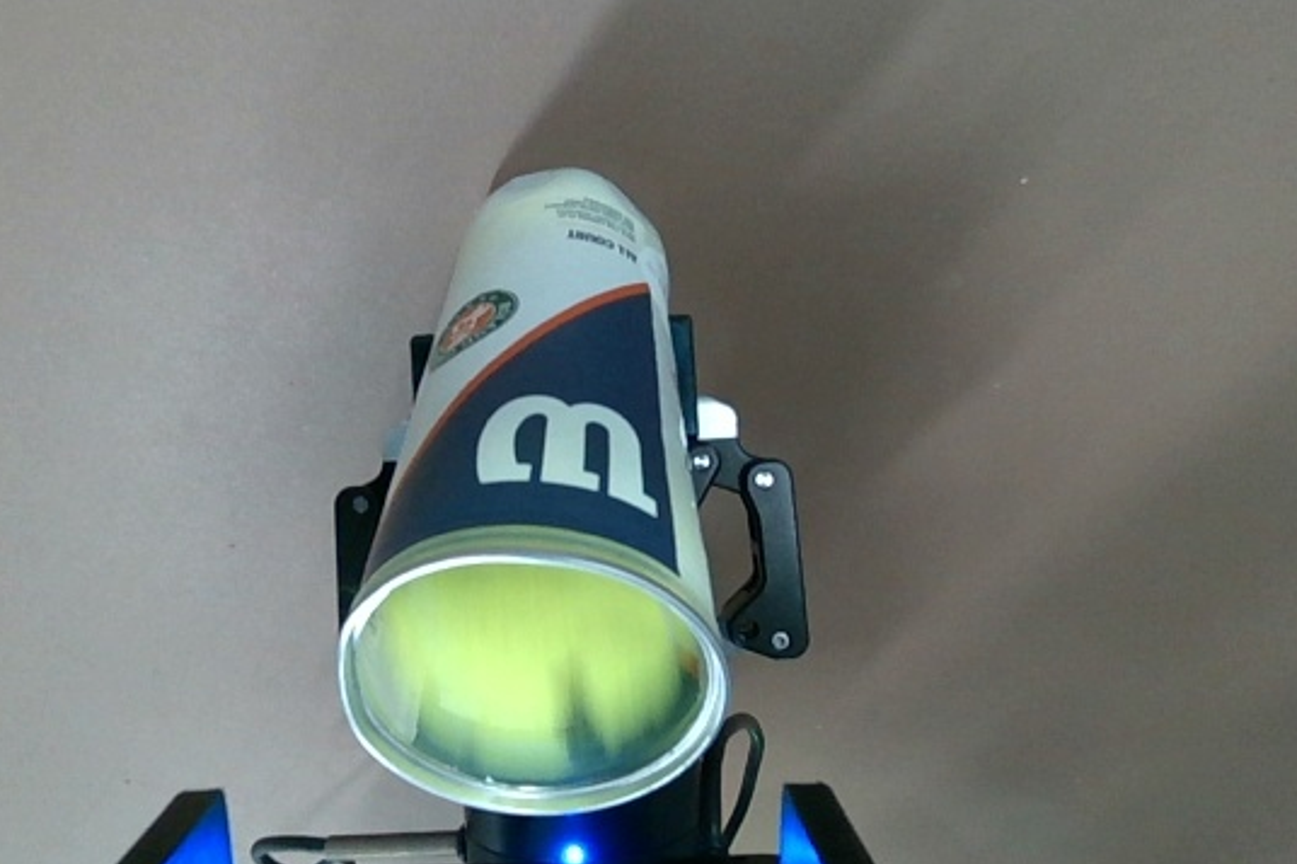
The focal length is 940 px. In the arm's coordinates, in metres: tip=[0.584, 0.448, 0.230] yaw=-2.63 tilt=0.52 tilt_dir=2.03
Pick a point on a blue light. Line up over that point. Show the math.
Blue light: at (574, 855)
Spot straight below the gripper: (519, 653)
Offset right in the picture ≈ 0.011 m
Offset up in the picture ≈ -0.051 m
Picture right, in the arm's axes = (cos(yaw), sin(yaw)) = (cos(-2.63), sin(-2.63)) = (-0.872, -0.490)
Picture up, in the arm's axes = (-sin(yaw), cos(yaw)) = (0.490, -0.872)
Move = offset right × picture right + offset up × picture up = 0.011 × (-0.872, -0.490) + (-0.051) × (0.490, -0.872) = (-0.035, 0.039) m
New position = tip + move = (0.584, 0.448) + (-0.035, 0.039) = (0.549, 0.487) m
Distance to move = √((-0.035)² + 0.039²) = 0.052 m
Lined up already (within 0.02 m)? 0.052 ≥ 0.02, so no
